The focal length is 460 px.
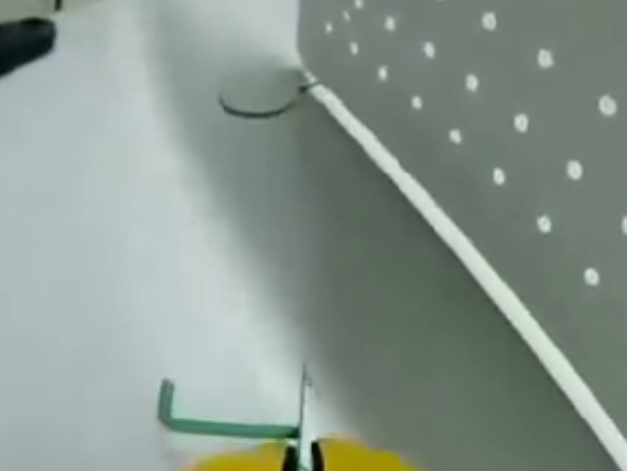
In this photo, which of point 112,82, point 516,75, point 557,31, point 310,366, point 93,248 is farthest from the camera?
point 112,82

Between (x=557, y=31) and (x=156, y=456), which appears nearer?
(x=557, y=31)

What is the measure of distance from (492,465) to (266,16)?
13.71 inches

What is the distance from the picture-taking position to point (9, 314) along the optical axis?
0.17 m

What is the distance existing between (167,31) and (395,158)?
22.6 cm

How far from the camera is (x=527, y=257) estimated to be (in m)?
0.17

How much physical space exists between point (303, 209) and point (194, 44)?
0.18 meters

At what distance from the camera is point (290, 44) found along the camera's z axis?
1.039 ft

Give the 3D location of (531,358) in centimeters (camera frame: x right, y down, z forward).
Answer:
(9.0, 5.1, 17.2)

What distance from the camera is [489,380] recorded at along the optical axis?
16.7cm

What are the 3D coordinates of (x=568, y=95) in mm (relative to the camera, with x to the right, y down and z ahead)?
(79, -43, 123)

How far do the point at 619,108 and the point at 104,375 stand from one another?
0.20 metres

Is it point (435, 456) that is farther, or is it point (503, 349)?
point (503, 349)

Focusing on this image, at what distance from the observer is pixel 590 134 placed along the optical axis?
0.12 m

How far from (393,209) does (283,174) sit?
5.7 cm

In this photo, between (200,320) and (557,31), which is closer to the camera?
(557,31)

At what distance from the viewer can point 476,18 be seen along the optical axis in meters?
0.14

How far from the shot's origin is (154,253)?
197 millimetres

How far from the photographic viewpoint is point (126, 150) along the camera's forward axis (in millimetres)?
240

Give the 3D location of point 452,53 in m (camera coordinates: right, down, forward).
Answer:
(0.053, -0.069, 0.162)

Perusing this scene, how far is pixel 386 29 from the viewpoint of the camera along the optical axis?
0.627 ft

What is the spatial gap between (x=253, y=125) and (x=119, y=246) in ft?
0.34

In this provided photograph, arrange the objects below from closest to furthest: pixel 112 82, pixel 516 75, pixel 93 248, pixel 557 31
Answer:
pixel 557 31
pixel 516 75
pixel 93 248
pixel 112 82
